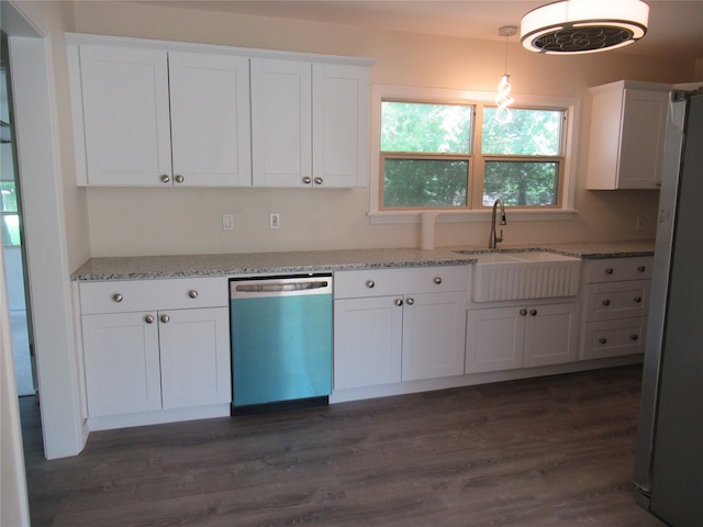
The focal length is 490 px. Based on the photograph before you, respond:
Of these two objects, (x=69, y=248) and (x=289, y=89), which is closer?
(x=69, y=248)

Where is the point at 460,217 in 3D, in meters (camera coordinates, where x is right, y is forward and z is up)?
(0.84, 3.74, 0.35)

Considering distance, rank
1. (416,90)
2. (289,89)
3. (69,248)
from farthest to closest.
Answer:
(416,90), (289,89), (69,248)

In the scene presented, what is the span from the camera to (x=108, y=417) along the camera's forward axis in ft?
8.81

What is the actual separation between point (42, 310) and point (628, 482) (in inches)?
113

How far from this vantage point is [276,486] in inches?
86.9

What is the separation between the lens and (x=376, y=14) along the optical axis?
3078 millimetres

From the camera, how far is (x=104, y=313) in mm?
2549

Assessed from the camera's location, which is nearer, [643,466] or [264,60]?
[643,466]

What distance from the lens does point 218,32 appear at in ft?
10.0

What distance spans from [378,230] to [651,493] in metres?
2.21

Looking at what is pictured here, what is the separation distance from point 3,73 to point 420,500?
369cm

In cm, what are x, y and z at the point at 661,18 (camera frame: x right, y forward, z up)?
(199, 312, 158)

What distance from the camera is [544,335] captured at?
3.38 m

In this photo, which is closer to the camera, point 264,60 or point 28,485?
point 28,485

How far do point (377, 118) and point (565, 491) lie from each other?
251 centimetres

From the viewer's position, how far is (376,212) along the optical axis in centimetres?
350

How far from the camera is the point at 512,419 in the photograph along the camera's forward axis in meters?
2.85

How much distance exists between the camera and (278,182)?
2.96m

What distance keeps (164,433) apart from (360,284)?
54.2 inches

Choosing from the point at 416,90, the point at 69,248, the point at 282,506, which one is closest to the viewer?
the point at 282,506

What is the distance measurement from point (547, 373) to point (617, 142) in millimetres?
1863

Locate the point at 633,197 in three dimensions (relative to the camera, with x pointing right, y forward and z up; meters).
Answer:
(2.45, 4.22, 0.58)
